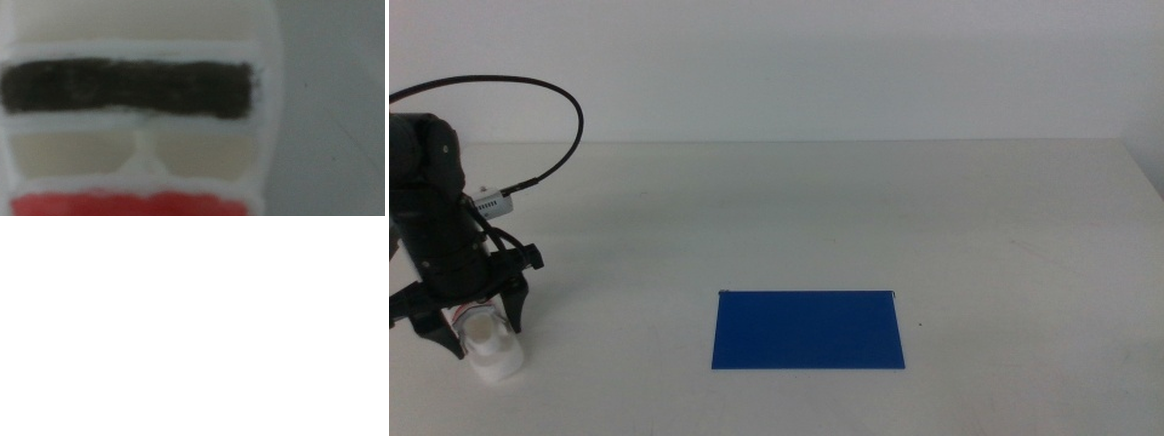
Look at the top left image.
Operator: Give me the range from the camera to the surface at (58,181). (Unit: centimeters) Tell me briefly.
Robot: The camera is separated from the surface at (58,181) by 7.9cm.
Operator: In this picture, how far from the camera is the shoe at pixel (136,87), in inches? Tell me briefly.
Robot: Relative to the camera, the shoe at pixel (136,87) sits at a depth of 3.1in.
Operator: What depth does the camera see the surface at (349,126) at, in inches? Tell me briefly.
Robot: From the lens, the surface at (349,126) is about 4.8in away.
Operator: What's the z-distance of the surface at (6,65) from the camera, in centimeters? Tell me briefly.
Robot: The camera sees the surface at (6,65) at a depth of 7.9cm.
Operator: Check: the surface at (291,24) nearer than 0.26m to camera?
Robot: Yes.
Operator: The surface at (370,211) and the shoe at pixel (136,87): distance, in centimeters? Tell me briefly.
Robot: Straight-line distance, the surface at (370,211) to the shoe at pixel (136,87): 7.8cm.
